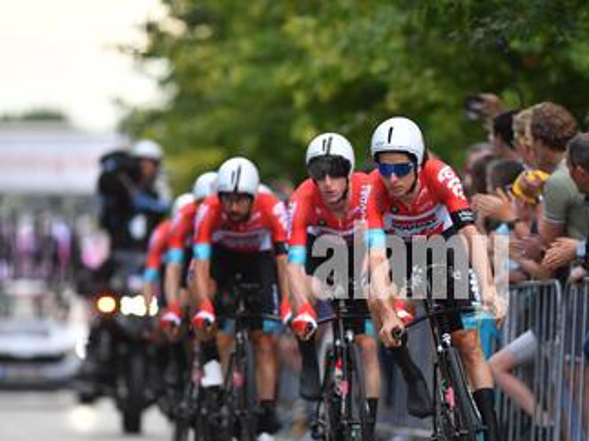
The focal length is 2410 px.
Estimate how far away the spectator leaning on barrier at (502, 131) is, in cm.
1773.4
